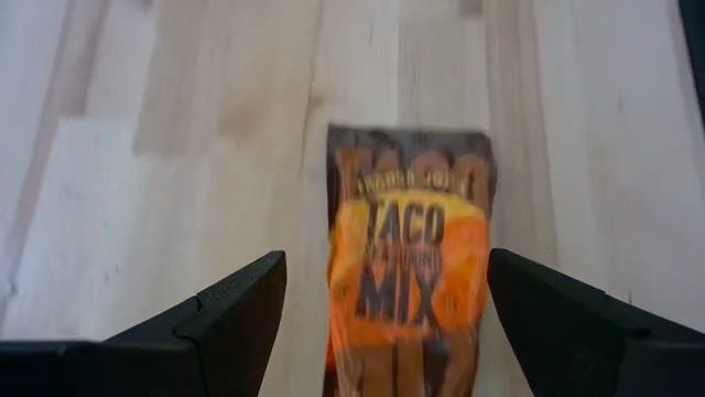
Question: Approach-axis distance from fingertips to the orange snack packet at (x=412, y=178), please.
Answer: The orange snack packet at (x=412, y=178) is 58 mm ahead.

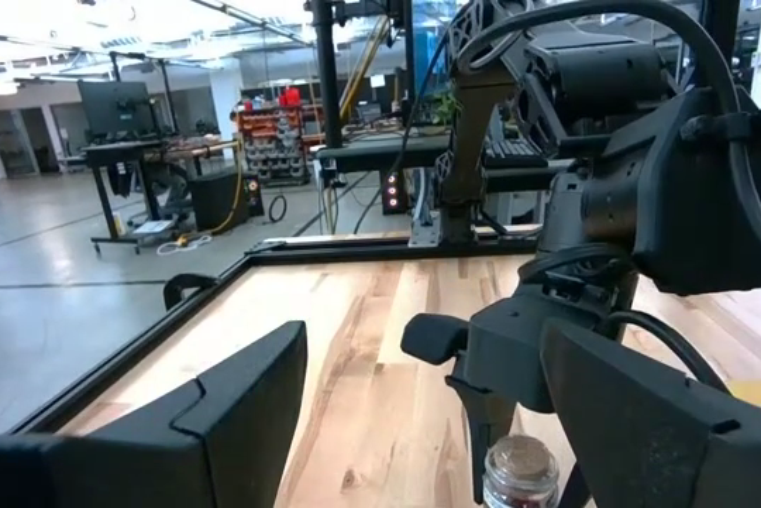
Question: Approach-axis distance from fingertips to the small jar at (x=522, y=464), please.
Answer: The small jar at (x=522, y=464) is 100 mm ahead.

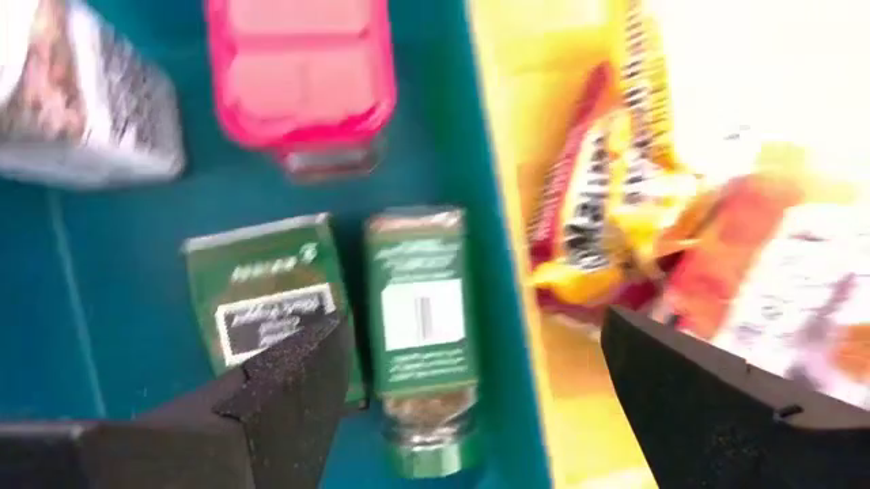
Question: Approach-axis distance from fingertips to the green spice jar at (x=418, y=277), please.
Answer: The green spice jar at (x=418, y=277) is 64 mm ahead.

